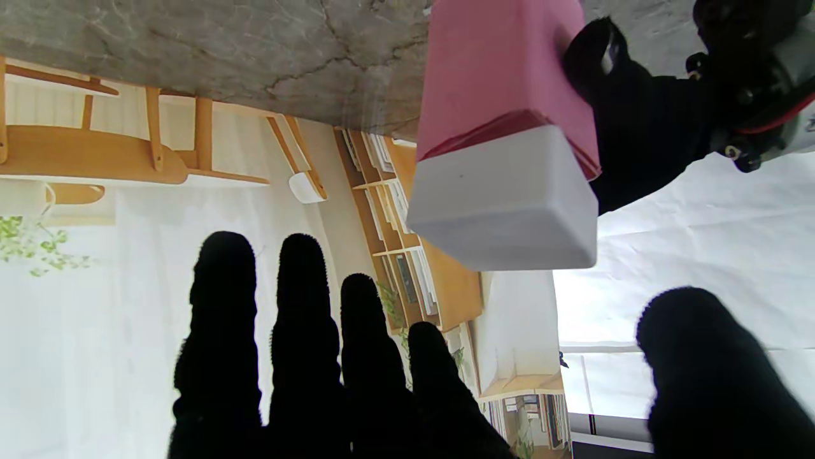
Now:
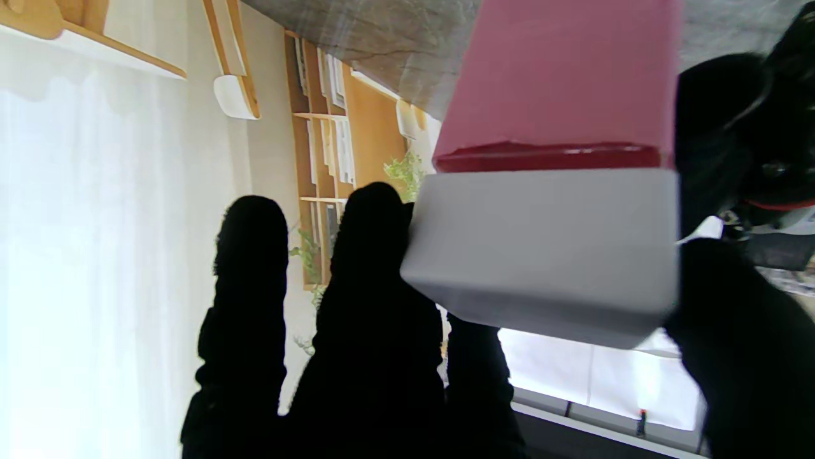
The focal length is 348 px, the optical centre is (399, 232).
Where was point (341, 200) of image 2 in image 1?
[408, 249]
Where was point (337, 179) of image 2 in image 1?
[400, 232]
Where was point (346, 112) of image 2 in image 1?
[396, 175]
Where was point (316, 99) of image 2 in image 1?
[369, 172]
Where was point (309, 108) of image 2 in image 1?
[364, 180]
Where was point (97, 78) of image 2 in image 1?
[212, 200]
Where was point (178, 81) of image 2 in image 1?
[264, 188]
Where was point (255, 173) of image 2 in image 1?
[331, 242]
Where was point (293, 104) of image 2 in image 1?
[350, 181]
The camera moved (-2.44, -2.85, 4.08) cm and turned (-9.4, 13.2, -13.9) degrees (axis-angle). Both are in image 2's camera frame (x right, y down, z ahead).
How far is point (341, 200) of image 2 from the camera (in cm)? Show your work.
In image 1: (408, 249)
Lens distortion: small
Corrected for the turn = (408, 249) rotated by (9.4, -13.2, 13.9) degrees = (330, 184)
Parallax in y = 184 − 200 = -16 px
Pixels from centre = 184 − 232 = -48 px
Depth = (focal length × move down − pixels from centre × move ahead) / parallax = (348 × (-2.85) − (-48) × 4.08) / (-16) = (-991.8 − (-195.84)) / (-16) = -795.96 / (-16) = 49.7 cm
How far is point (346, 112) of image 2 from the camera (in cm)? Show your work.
In image 1: (396, 175)
Lens distortion: small
Corrected for the turn = (396, 175) rotated by (9.4, -13.2, 13.9) degrees = (335, 103)
Parallax in x = 335 − 346 = -11 px
Pixels from centre = 335 − 399 = -64 px
Depth = (focal length × move right − pixels from centre × move ahead) / parallax = (348 × (-2.44) − (-64) × 4.08) / (-11) = (-849.12 − (-261.12)) / (-11) = -588 / (-11) = 53.5 cm
